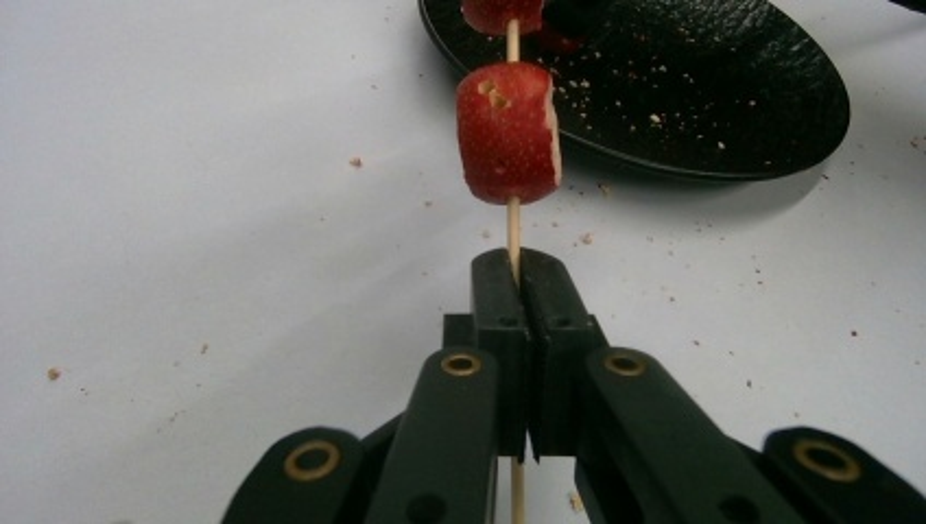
- the red fruit slice at pixel x=505, y=114 aperture needed: 19 mm.
- measured depth of the red fruit slice at pixel x=505, y=114: 83 mm.
- the red fruit slice at pixel x=505, y=114 ↔ the plate at pixel x=702, y=94 distance: 187 mm.
